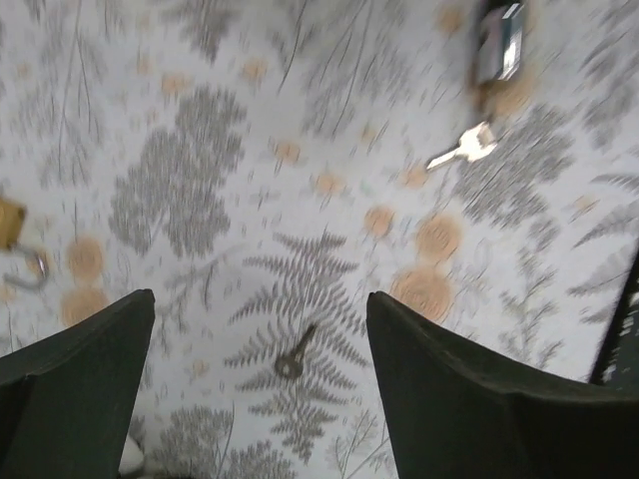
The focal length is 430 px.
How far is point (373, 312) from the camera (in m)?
0.142
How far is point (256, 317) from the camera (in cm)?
29.9
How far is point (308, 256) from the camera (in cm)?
29.3
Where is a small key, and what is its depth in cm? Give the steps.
Location: (477, 142)
Opposite edges: (426, 167), (493, 134)
Apparent size = √((493 - 426)² + (167 - 134)²) = 75 px
True size ≈ 4.7 cm
Depth = focal length · true size / apparent size = 430 · 4.7 / 75 = 26.9 cm
